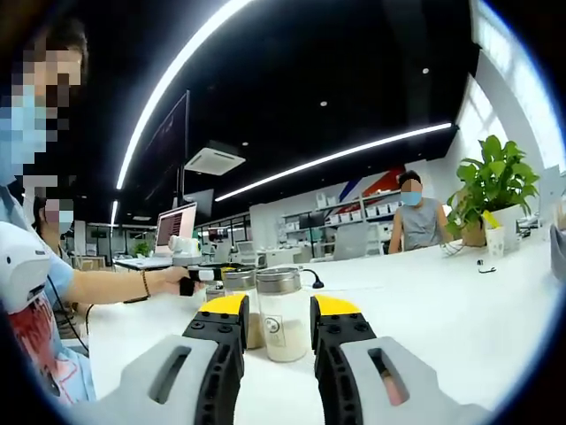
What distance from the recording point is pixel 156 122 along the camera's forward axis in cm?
208.8

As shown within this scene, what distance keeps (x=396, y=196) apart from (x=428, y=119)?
7.690 ft

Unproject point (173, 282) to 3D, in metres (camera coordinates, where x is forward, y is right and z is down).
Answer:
(0.349, -0.244, 0.161)

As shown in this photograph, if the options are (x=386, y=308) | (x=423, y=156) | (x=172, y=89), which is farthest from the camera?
(x=423, y=156)

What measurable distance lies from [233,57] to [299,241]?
461.5 cm

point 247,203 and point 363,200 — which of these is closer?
point 363,200

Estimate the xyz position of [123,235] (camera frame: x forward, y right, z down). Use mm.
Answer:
(3321, -3884, 595)

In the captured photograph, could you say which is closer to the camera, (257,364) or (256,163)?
(257,364)

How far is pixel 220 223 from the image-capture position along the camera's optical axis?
5.334 metres

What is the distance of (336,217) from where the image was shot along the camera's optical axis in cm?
538.8

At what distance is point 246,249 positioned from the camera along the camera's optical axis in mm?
4159

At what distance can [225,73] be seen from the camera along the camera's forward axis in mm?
1646

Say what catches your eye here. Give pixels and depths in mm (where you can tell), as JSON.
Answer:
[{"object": "upright labelled bottle", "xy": [283, 314], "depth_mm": 189}, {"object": "laptop", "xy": [177, 232]}, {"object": "table", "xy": [460, 301]}]

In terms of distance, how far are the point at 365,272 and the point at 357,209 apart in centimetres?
482.3

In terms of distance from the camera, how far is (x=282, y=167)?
4.422 metres

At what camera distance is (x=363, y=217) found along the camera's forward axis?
15.953 ft

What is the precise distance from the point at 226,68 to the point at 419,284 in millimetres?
2375

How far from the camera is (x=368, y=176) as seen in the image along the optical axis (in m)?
5.018
